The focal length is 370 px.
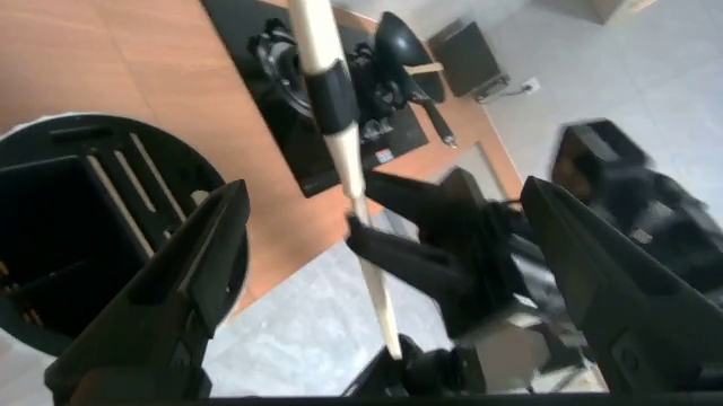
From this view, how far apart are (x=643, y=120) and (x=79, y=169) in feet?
6.855

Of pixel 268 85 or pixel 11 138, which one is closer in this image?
pixel 11 138

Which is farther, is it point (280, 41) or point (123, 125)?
point (280, 41)

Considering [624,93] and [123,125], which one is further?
[624,93]

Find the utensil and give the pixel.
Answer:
[316, 68]

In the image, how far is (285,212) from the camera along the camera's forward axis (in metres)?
0.574

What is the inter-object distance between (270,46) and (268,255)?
400 mm

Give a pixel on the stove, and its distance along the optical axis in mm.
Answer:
(282, 124), 650 mm

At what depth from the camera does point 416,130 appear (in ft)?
3.634

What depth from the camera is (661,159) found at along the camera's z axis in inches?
65.33

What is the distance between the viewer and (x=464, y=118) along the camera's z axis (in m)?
1.587

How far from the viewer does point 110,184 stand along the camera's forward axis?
19.2cm

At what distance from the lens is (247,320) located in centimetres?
122.6

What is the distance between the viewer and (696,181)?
1.622 meters

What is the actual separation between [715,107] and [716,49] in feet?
0.770

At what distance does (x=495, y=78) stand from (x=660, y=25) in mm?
718

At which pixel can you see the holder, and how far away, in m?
(68, 192), 0.180 m

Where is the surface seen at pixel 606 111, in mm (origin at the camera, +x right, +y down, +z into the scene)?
(1150, -453, 1711)

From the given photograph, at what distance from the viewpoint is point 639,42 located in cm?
159.8

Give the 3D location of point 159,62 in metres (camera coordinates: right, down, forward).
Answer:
(-0.262, -0.189, 0.475)
